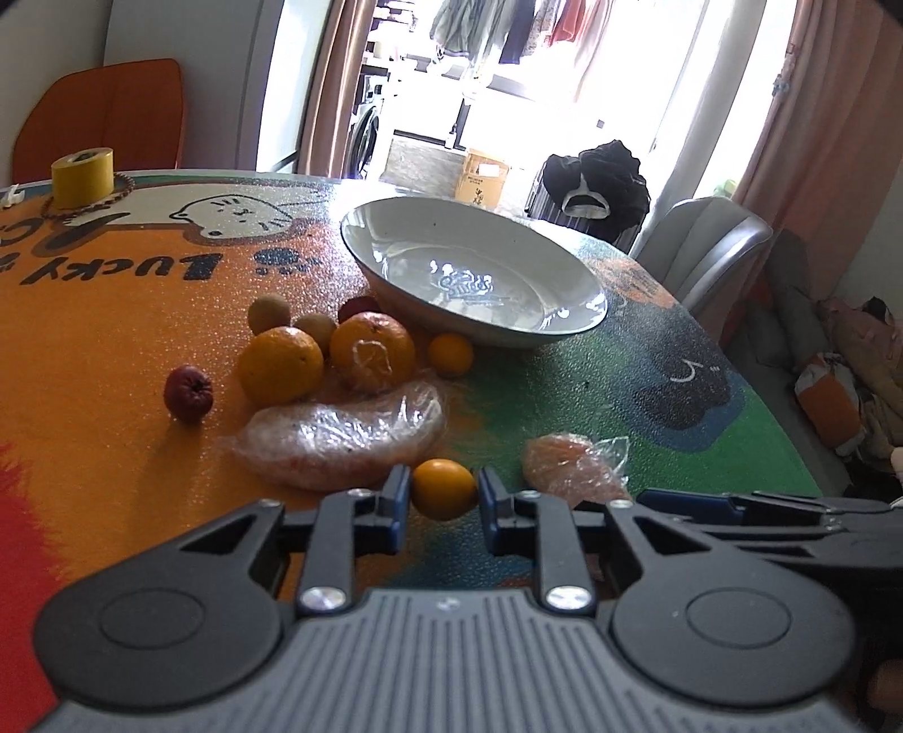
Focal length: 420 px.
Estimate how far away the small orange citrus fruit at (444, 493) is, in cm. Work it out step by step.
Real size: about 2.2 cm
Edge pixels: (444, 458), (444, 521)
Size in pixels = 521 - 458 = 63 px
Distance from the camera = focal length * real size / size in pixels = 420 * 2.2 / 63 = 14.7 cm
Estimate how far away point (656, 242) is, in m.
1.338
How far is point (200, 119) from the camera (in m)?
0.711
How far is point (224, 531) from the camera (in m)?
0.079
